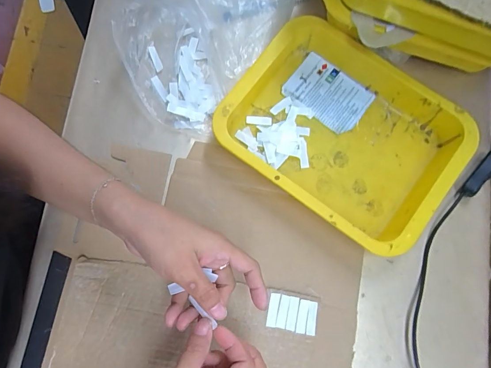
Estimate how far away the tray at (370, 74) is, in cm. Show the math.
Opposite edges: (248, 69), (443, 199)
True size: about 27.5 cm
Apparent size = sqrt((443 - 248)^2 + (199 - 69)^2) = 234 px
Focal length: about 330 px
Depth = focal length * true size / apparent size = 330 * 27.5 / 234 = 38.8 cm
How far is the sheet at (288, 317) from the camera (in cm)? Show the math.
Opposite edges: (268, 309), (316, 318)
True size: about 5.5 cm
Apparent size = sqrt((316 - 268)^2 + (318 - 309)^2) = 49 px
Depth = focal length * true size / apparent size = 330 * 5.5 / 49 = 37.0 cm
